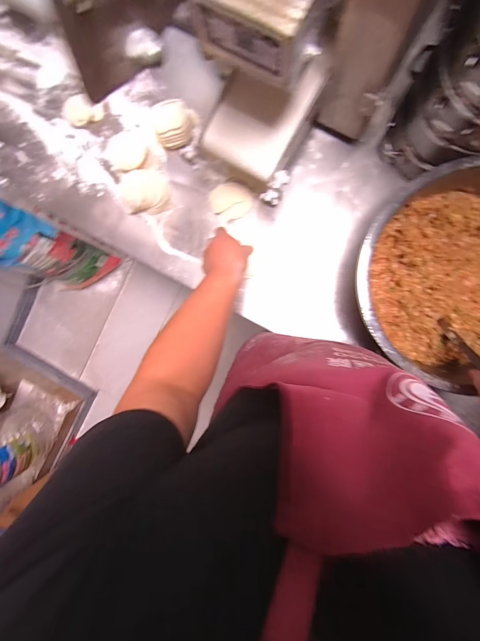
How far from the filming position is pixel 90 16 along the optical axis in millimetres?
116

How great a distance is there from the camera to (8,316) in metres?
1.401

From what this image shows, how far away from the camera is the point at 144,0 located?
0.132 m

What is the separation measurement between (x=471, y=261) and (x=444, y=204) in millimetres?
116

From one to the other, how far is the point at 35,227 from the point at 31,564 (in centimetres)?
114.0

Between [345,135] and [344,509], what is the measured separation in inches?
23.68

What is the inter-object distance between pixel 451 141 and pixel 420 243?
0.146 meters

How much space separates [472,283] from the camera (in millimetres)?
492

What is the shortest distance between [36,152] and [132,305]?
0.923 meters

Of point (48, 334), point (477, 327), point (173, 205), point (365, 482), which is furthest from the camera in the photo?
point (48, 334)

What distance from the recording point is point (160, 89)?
0.570 m

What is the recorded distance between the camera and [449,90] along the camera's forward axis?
359 millimetres

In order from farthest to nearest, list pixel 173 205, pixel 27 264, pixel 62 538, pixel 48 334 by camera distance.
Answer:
1. pixel 48 334
2. pixel 27 264
3. pixel 173 205
4. pixel 62 538

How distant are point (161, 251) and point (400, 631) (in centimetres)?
59.1

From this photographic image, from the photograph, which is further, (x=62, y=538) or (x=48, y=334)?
(x=48, y=334)

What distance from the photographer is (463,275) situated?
1.594 ft

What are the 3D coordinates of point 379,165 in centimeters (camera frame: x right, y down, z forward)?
(27.0, -29.9, 54.3)

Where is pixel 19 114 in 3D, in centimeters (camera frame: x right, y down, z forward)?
(-48.9, -45.8, 62.4)

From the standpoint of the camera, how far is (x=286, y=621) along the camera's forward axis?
0.120m

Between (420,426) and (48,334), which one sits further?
(48,334)

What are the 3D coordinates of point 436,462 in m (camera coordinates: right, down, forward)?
(0.110, 0.080, 0.158)

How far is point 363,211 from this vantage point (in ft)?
1.834

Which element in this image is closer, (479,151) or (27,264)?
(479,151)
